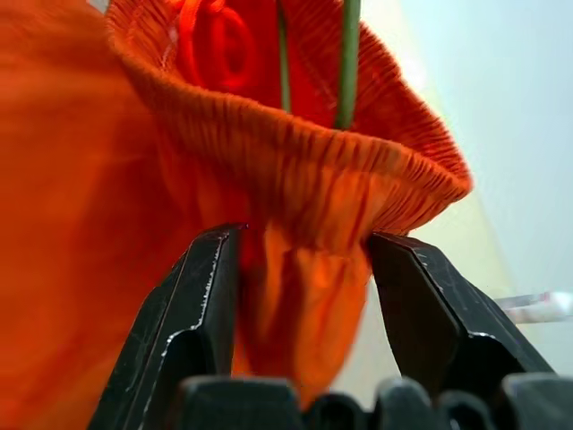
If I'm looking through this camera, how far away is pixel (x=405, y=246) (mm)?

80 mm

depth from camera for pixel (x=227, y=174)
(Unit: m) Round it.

0.10 m

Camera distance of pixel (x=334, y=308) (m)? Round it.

0.09 m

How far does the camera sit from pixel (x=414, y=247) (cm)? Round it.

8 cm

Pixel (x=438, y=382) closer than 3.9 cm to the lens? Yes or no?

no

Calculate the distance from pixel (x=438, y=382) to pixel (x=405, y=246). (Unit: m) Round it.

0.03 m

